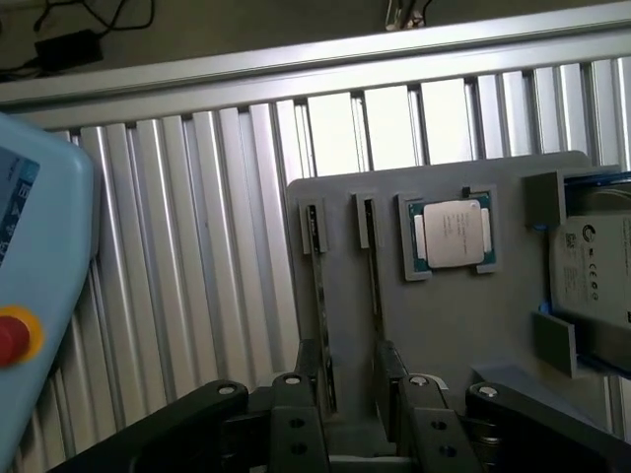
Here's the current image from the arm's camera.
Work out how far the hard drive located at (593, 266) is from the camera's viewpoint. 218 millimetres
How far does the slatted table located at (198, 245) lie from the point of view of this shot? 277 millimetres
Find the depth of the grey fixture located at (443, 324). 268 millimetres
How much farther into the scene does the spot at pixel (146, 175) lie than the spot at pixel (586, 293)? 50 millimetres
